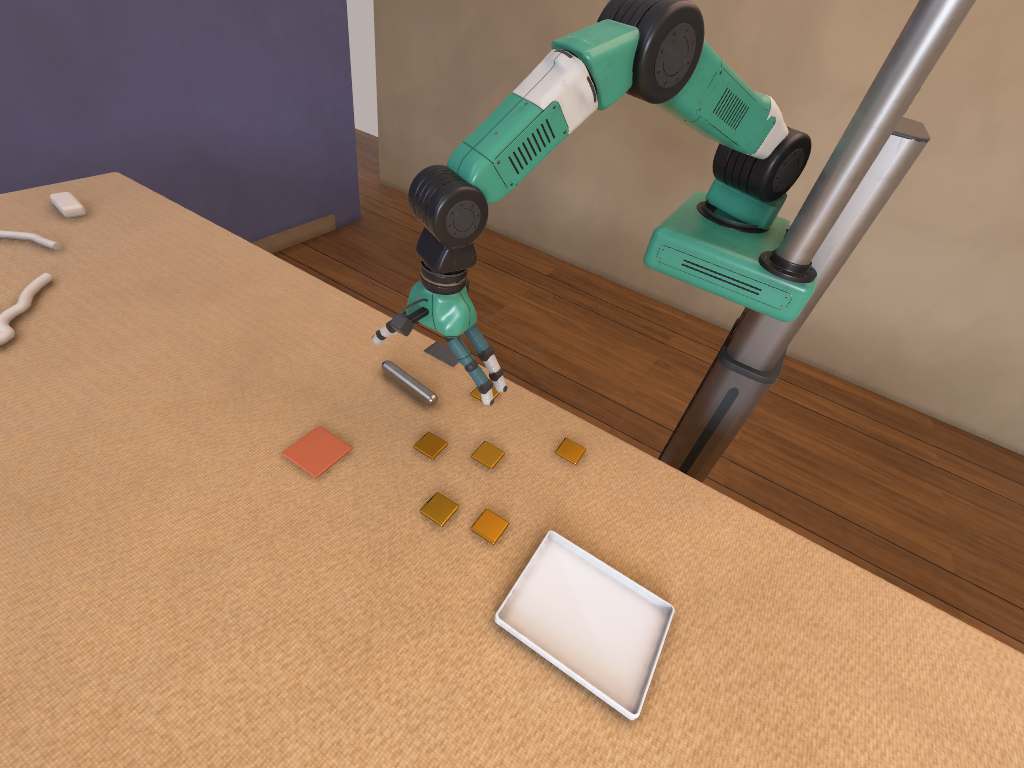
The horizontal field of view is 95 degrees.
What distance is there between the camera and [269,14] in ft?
6.175

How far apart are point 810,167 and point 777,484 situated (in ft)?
4.301

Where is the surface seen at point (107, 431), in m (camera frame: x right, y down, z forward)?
(-0.566, 0.066, 0.663)

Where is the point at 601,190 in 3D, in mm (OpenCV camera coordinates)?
(466, -1008, 2467)

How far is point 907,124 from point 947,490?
179.2 cm

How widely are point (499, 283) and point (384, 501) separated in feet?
6.517

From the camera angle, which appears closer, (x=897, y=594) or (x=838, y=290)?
(x=897, y=594)

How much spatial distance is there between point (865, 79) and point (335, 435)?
222.5 centimetres

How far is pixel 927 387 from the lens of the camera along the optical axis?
2.156 m

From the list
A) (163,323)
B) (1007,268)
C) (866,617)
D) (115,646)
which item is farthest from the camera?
(1007,268)

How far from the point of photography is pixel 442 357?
2.899 feet

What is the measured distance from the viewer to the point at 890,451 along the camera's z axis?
198.8cm

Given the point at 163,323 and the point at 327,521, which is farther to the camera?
the point at 163,323

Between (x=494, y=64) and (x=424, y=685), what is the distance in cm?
273.5

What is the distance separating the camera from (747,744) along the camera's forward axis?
1.646 ft

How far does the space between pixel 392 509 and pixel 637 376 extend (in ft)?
5.383

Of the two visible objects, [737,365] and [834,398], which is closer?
[737,365]

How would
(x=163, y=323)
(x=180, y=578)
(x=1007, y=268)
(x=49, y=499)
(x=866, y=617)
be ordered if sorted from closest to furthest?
(x=180, y=578)
(x=49, y=499)
(x=866, y=617)
(x=163, y=323)
(x=1007, y=268)

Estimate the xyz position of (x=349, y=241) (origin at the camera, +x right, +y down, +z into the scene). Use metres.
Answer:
(-0.889, -0.780, 2.593)

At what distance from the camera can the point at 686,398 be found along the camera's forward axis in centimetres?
204.1

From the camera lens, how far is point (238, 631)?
50.7 centimetres

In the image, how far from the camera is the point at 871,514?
5.632 ft

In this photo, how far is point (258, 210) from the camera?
87.55 inches
